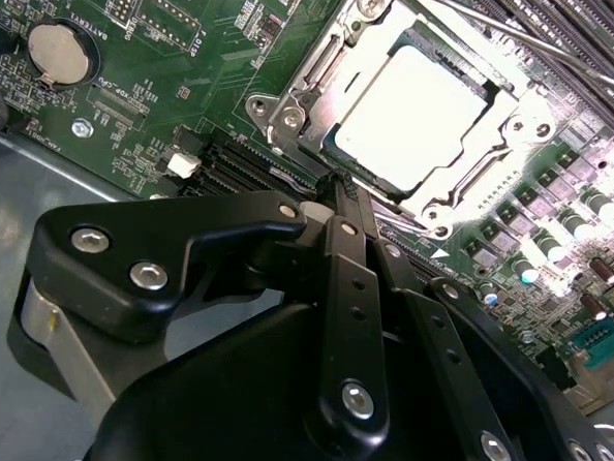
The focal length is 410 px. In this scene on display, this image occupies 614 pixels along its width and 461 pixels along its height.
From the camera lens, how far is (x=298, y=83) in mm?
145

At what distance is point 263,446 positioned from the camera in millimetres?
61

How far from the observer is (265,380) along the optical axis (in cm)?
7.1

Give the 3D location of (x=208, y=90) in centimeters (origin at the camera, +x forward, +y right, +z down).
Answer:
(15.3, -3.7, -5.2)

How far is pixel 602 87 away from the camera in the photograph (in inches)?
5.74

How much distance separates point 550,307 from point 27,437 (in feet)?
1.01

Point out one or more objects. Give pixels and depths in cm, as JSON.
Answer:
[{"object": "cpu", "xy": [419, 122], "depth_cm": 14.9}, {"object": "green motherboard", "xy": [171, 75], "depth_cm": 15.1}]

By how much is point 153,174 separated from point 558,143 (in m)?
0.17

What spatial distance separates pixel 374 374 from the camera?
7.2cm

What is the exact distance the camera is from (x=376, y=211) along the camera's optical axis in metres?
0.17

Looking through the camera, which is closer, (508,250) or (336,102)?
(336,102)

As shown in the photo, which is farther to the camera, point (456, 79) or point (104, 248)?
point (456, 79)

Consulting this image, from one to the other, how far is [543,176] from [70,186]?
194mm

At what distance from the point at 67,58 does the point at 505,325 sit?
8.94 inches

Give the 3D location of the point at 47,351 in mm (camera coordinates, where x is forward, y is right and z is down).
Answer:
(81, -51, 24)

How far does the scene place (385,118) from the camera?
14.9cm

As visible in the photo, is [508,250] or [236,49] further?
[508,250]

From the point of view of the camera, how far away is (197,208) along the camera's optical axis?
0.10 metres
